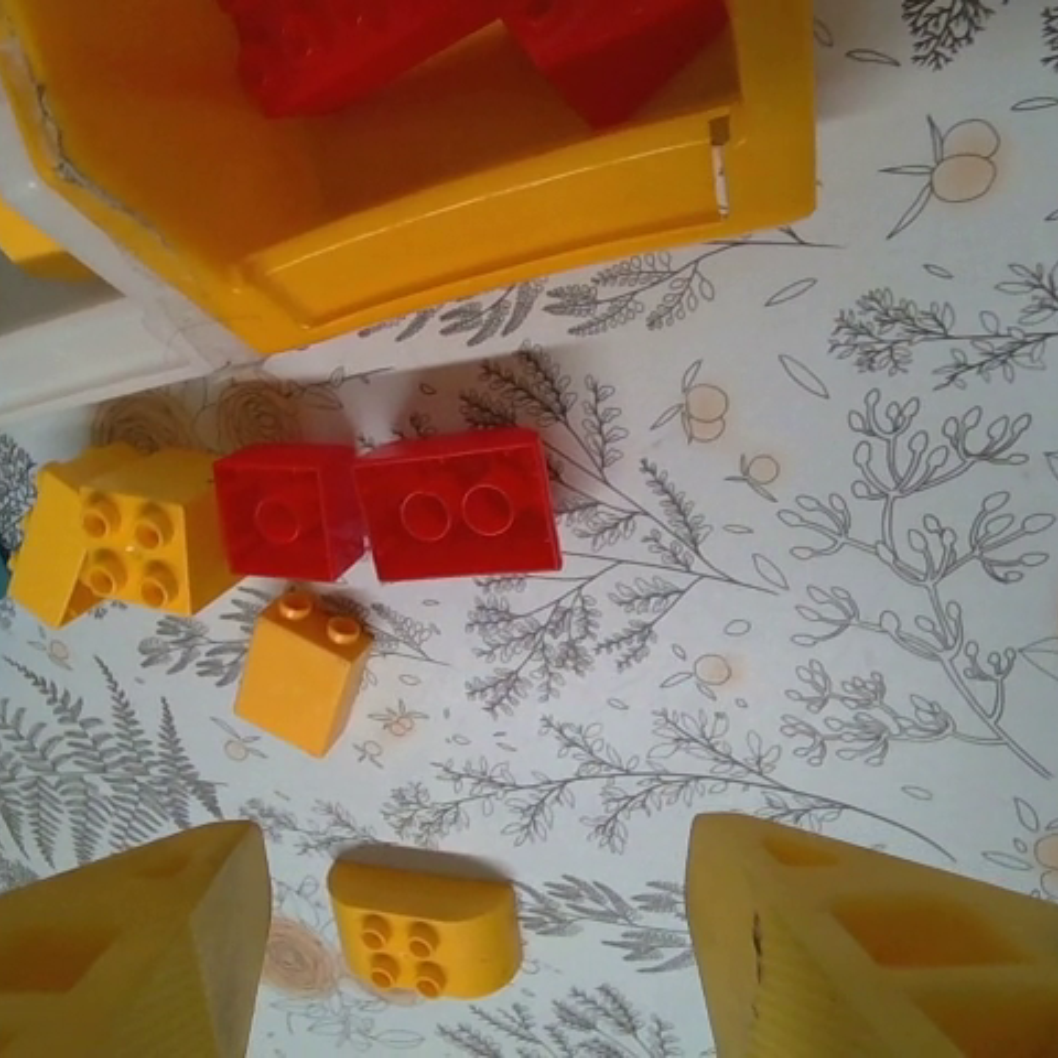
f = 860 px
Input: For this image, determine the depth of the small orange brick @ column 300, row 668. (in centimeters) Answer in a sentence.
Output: The small orange brick @ column 300, row 668 has a depth from the camera of 24.6 centimeters.
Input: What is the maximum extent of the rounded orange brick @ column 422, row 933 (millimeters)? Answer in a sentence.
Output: Measured along its longest side, the rounded orange brick @ column 422, row 933 is about 60 millimeters.
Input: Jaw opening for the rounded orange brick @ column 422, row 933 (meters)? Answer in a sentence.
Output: The physical width of the rounded orange brick @ column 422, row 933 comes out to 0.037 meters.
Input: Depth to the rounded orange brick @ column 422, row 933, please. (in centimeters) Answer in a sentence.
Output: The camera sees the rounded orange brick @ column 422, row 933 at a depth of 26.2 centimeters.
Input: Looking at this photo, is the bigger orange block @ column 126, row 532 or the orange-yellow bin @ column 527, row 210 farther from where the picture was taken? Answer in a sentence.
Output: As for the bigger orange block @ column 126, row 532 and the orange-yellow bin @ column 527, row 210, the farther away is the bigger orange block.
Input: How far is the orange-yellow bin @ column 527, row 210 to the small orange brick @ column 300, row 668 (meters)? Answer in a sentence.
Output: The distance from the orange-yellow bin @ column 527, row 210 to the small orange brick @ column 300, row 668 is 0.145 meters.
